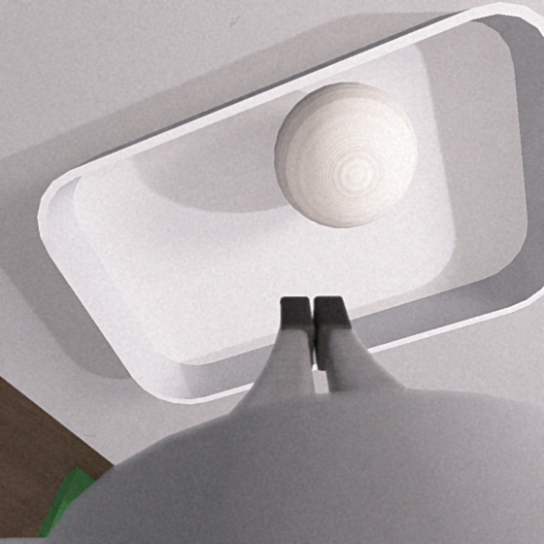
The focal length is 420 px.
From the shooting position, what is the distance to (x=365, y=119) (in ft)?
0.465

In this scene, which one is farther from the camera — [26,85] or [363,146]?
[26,85]

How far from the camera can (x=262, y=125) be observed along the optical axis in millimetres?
190

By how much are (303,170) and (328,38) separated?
70 millimetres

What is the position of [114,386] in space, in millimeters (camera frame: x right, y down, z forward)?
(-100, 72, 264)

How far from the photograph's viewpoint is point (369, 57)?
0.153m

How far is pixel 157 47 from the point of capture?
0.178 metres

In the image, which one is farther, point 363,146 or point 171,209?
point 171,209

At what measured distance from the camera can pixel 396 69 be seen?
0.592 feet

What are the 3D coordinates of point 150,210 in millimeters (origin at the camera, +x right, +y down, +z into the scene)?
(-61, -31, 208)

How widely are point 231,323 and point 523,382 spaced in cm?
19.1

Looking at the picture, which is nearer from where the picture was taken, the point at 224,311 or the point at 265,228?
the point at 265,228

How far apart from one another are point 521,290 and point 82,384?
25.8 centimetres

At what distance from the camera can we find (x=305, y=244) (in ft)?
0.714

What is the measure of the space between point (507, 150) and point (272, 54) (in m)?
0.118

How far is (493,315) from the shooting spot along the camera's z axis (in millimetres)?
205

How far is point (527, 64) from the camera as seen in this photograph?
0.170 m
